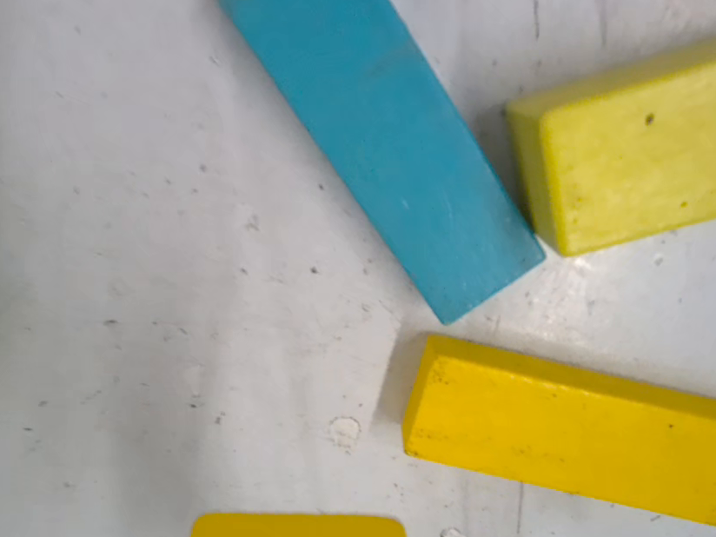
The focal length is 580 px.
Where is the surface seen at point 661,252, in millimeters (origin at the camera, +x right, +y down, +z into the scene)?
(76, -3, 160)

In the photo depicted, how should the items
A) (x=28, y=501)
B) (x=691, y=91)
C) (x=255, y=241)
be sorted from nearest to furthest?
(x=691, y=91)
(x=255, y=241)
(x=28, y=501)

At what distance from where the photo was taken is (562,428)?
0.16 m

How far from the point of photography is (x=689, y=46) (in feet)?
0.47

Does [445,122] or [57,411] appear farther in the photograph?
[57,411]

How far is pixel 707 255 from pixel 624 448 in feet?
0.17

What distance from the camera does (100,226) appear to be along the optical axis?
0.15 m

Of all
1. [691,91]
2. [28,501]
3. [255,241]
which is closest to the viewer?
[691,91]

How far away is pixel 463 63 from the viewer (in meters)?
0.14

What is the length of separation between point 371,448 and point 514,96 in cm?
9.8

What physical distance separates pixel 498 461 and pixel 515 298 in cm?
4.1

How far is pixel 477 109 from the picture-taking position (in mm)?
146

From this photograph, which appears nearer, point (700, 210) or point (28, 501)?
point (700, 210)

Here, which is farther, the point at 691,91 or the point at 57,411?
the point at 57,411

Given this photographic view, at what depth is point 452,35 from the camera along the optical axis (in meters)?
0.14

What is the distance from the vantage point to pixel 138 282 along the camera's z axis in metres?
0.15

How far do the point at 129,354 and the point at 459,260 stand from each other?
94 mm

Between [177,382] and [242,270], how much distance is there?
38mm

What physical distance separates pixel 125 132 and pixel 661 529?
0.622 feet

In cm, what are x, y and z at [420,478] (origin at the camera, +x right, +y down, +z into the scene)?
(1.8, 6.0, 17.8)

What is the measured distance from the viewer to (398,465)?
176 millimetres

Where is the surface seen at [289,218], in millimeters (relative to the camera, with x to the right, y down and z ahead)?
(-18, -12, 151)

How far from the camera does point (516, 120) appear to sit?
13.7 centimetres
